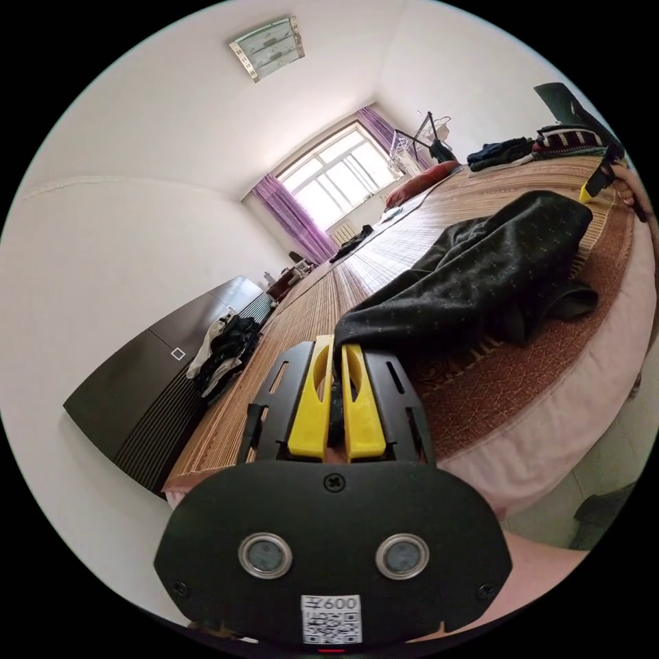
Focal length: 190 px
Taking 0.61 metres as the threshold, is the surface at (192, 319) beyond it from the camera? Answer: yes
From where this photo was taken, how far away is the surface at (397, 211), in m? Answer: roughly 1.460 metres
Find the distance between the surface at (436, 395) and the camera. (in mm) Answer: roughly 193 millimetres
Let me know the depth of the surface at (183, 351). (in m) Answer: roughly 1.255 metres
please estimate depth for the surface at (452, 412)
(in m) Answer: roughly 0.166 metres
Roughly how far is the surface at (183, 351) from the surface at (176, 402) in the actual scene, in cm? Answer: roughly 43.1 centimetres
